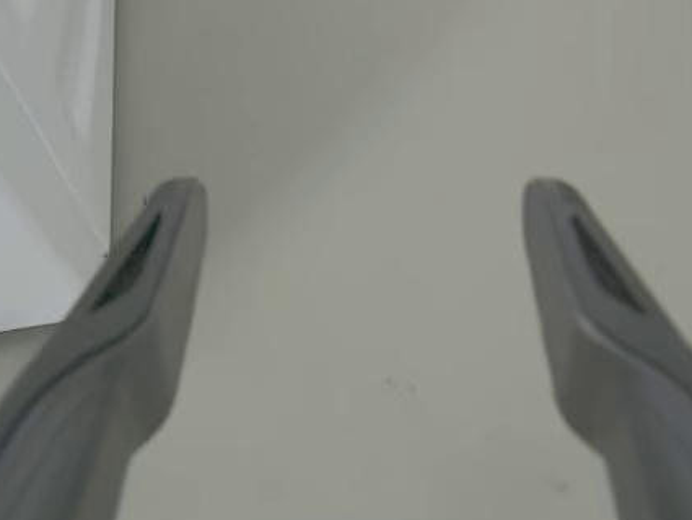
The estimated depth of the point at (582, 294) from the camera is 4 in.
The estimated depth of the point at (44, 515) from the camera is 3 in.
The estimated depth of the point at (33, 271) from the camera is 17 in.
The estimated depth of the point at (87, 49) from the camera is 21 in.
